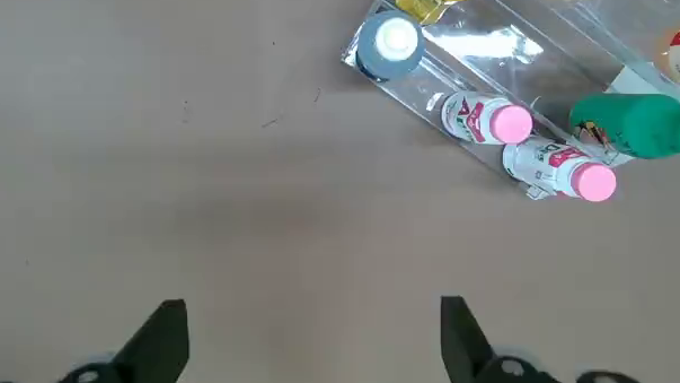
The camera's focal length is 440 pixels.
### Of the left or right border of the picture, which does the green bottle at pixel (639, 125) sit away from?
[A] right [B] left
[B] left

### Which way should the cap at pixel (592, 180) be pushed to move it toward the middle of the photo, left or right?
[A] right [B] left
[B] left

